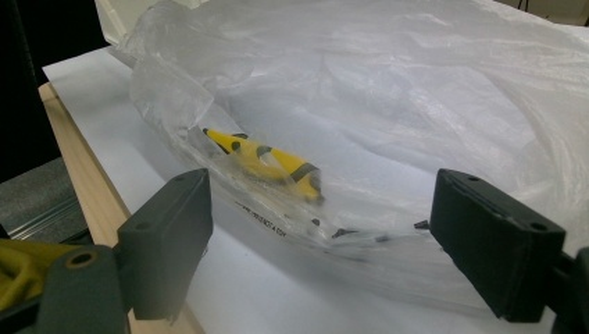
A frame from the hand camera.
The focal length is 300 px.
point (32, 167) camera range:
49.2 inches
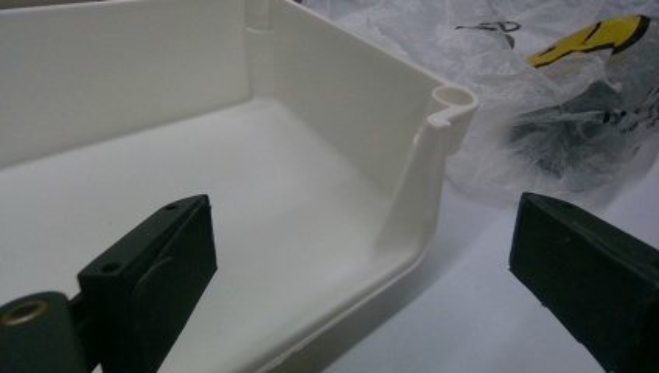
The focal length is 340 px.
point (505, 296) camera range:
6.4 inches
